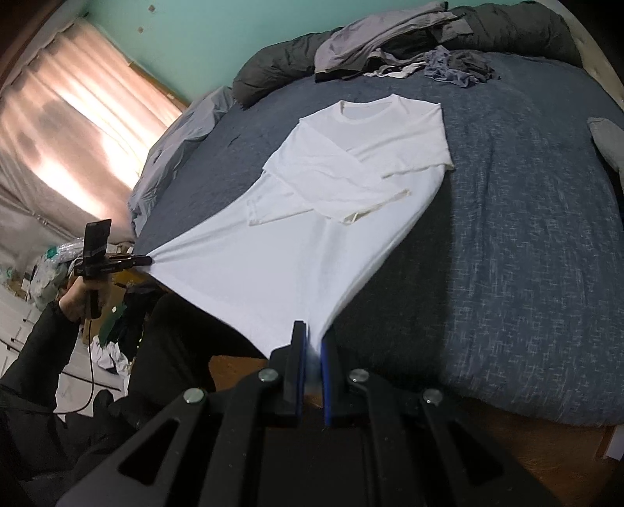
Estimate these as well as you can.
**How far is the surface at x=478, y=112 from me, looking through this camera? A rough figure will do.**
Looks like 36 cm.

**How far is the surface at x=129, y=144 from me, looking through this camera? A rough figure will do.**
Looks like 134 cm.

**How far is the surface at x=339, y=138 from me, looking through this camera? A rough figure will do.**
Looks like 52 cm.

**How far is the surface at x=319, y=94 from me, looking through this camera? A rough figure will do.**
Looks like 74 cm.

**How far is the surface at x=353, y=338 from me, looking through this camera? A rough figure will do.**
Looks like 30 cm.

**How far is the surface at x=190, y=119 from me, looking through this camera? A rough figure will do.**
Looks like 131 cm.

